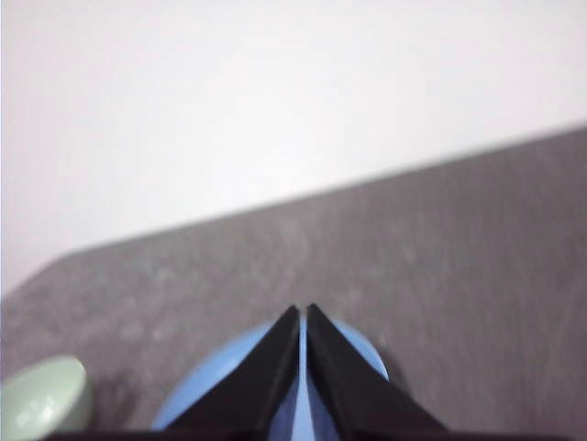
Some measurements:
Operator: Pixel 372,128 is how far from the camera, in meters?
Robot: Roughly 0.717 meters
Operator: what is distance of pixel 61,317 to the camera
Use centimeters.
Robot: Roughly 67.5 centimeters
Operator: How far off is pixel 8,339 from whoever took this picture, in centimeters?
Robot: Roughly 66.8 centimeters
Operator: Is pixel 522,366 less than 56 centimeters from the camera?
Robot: Yes
